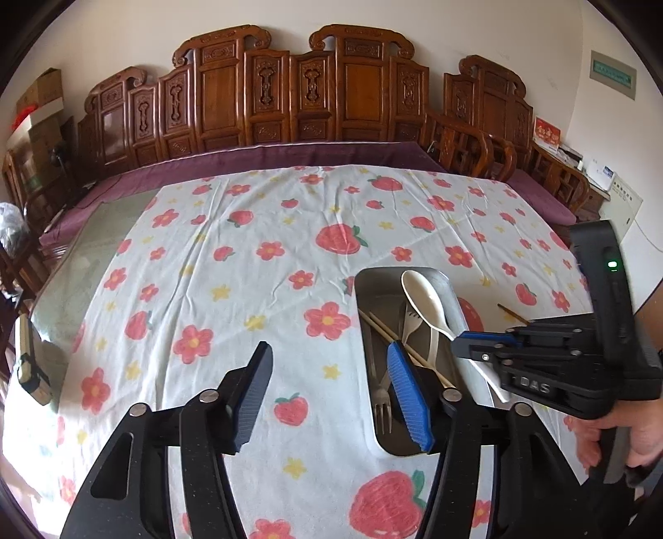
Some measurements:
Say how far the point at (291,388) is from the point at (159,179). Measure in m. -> About 1.086 m
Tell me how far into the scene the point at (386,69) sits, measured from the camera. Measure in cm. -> About 90.2 cm
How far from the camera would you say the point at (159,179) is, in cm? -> About 86.0 cm
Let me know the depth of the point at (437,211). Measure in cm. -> About 49.6 cm
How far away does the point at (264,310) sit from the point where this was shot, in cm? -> About 31.8 cm
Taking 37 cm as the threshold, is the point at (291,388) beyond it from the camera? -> No
